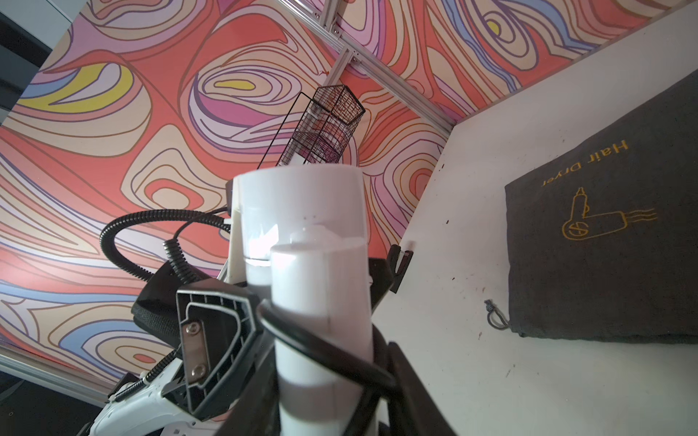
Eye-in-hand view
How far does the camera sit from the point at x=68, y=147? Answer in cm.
roughly 56.1 centimeters
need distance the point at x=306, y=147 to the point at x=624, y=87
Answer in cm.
roughly 58.4 centimeters
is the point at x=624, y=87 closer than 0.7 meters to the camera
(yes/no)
yes
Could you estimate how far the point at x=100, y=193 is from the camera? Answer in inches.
roughly 22.7 inches
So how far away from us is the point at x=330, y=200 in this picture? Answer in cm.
roughly 7.4 centimeters
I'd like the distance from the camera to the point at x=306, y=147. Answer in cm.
roughly 66.8 centimeters
